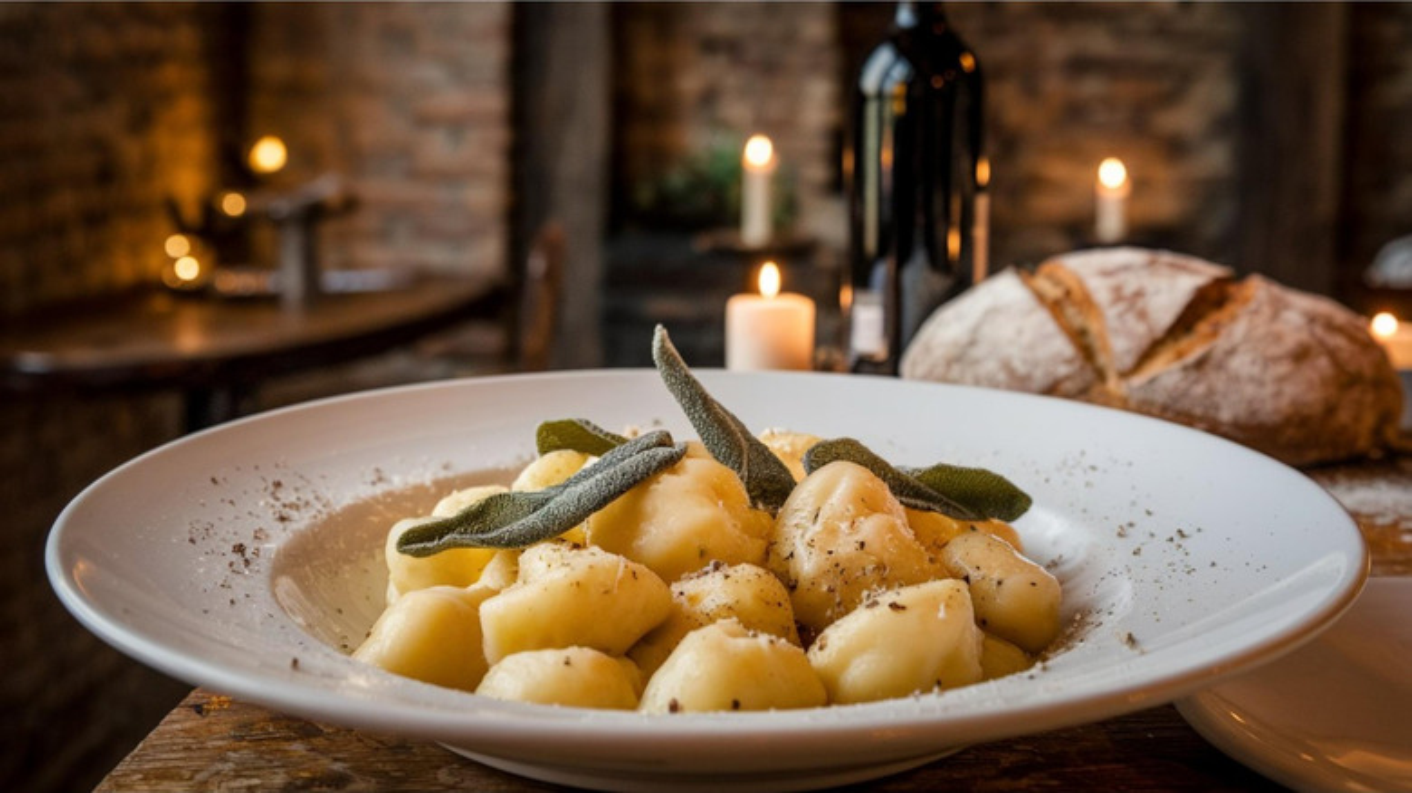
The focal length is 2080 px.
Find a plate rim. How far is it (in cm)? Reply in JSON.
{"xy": [697, 723], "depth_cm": 45.2}
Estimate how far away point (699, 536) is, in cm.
55.2
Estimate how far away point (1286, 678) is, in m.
0.536
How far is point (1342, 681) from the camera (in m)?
0.538
